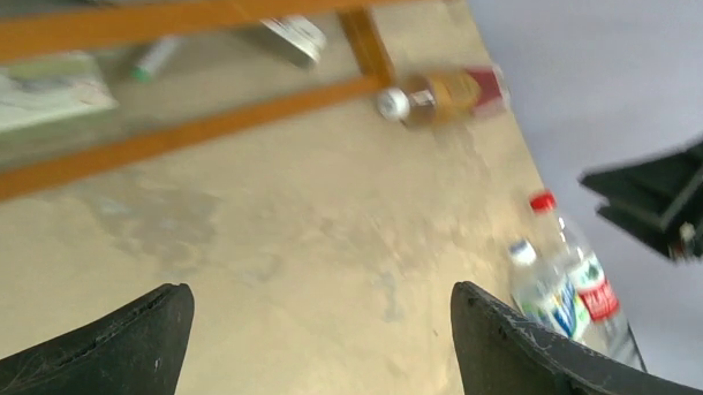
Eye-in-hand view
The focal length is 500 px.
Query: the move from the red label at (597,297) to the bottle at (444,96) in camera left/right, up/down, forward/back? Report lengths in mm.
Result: left by 226 millimetres, up by 247 millimetres and back by 98 millimetres
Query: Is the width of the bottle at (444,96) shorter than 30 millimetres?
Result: nope
